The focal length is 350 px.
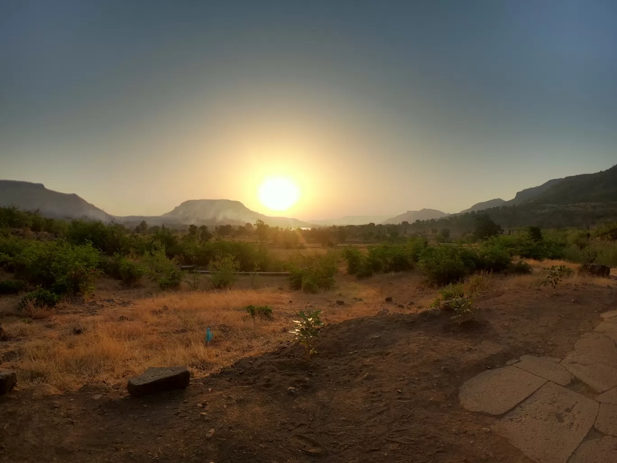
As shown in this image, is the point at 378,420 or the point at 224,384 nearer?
the point at 378,420

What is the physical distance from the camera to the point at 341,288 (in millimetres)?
15891

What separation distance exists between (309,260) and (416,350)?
1486 cm

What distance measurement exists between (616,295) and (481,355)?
202 inches

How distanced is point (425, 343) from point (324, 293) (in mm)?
9241

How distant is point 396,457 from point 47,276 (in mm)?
14040

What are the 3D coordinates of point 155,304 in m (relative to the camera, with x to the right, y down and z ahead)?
(-4.87, 2.32, 11.11)

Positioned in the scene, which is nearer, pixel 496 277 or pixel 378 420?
pixel 378 420

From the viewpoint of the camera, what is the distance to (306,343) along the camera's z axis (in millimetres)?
5051

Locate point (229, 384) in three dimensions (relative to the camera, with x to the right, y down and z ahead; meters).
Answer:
(-1.01, 1.95, 4.46)

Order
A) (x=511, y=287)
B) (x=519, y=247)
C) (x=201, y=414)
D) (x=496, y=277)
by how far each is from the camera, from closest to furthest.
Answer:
(x=201, y=414) → (x=511, y=287) → (x=496, y=277) → (x=519, y=247)

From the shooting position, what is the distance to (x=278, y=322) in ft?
29.8

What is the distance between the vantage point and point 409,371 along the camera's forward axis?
455 cm

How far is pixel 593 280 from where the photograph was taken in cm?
982

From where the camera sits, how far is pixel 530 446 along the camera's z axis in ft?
10.1

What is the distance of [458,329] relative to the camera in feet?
19.3

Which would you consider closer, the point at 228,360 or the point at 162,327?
the point at 228,360

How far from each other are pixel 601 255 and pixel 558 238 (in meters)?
6.58

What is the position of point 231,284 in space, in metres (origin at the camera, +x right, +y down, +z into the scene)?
(-3.44, 2.33, 15.48)

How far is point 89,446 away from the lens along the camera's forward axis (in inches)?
126

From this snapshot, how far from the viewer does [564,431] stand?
3.25 m

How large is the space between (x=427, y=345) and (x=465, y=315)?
4.12ft

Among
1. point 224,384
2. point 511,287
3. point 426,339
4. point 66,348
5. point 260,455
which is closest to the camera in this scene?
point 260,455
